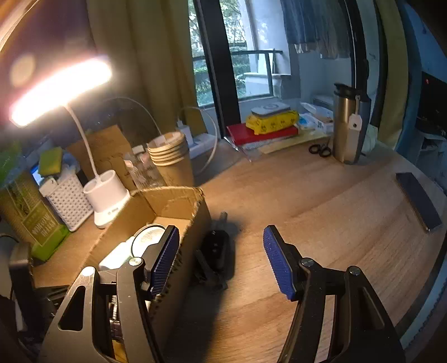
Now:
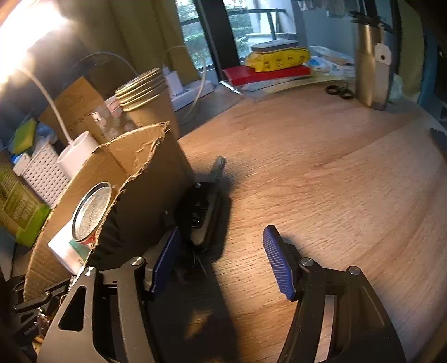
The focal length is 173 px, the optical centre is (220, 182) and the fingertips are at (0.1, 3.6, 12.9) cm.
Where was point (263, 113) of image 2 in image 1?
[258, 173]
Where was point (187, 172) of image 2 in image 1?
[209, 222]
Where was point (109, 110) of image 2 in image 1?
[140, 160]
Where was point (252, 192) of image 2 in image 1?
[249, 233]
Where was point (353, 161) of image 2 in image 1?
[319, 211]
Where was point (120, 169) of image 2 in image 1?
[151, 210]
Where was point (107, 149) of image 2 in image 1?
[142, 194]
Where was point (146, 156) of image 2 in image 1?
[185, 209]
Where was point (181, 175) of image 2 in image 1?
[205, 222]
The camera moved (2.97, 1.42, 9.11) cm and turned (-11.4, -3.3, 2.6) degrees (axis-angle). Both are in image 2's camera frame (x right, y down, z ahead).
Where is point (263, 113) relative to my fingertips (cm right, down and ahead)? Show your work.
Same point in image 1: (258, 173)
Lens distortion: too large to triangulate
Depth by eye ~ 24.6 cm
Right of the camera ~ 6.6 cm
Down from the camera ~ -10.7 cm
From the fingertips = (right, down, depth) - fingertips = (6.6, -10.7, 24.6) - (0.1, 3.6, 12.9) = (6.5, -14.3, 11.7) cm
If I closed now, would that point be between the fingertips? no
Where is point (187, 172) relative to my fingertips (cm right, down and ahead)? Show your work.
Same point in image 1: (209, 222)
Lens distortion: small
With the camera's turn undone = (209, 222) rotated by (11.4, 3.3, -2.6) degrees = (220, 187)
Shift in x = 220 - 187 = 33 px
Pixels from centre = 220 - 220 = 0 px
Depth = (focal length * move right - pixels from centre * move ahead) / shift = (173 * 2.97 - 0 * 9.11) / 33 = (513.81 - 0) / 33 = 513.81 / 33 = 15.6 cm
Right of the camera = (x - centre x) * depth / focal length = (187 - 220) * 15.6 / 173 = -3.0 cm
Down from the camera = (y - centre y) * depth / focal length = (172 - 182) * 15.6 / 173 = -0.9 cm
From the fingertips = (right, down, depth) - fingertips = (-3.0, -0.9, 15.6) - (0.1, 3.6, 12.9) = (-3.1, -4.5, 2.7) cm
If I closed now, would that point be between the fingertips? no
